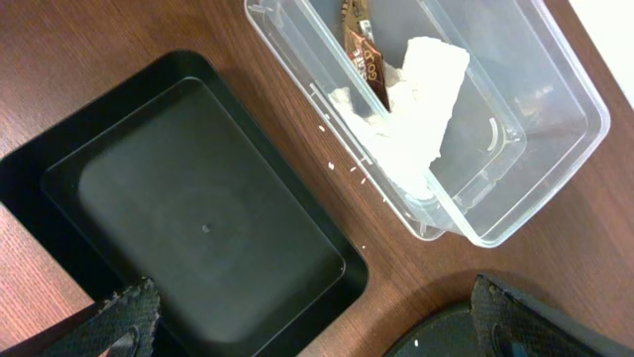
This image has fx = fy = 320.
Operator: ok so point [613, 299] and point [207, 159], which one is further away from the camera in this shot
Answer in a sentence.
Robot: As for point [613, 299] and point [207, 159], the farther away is point [613, 299].
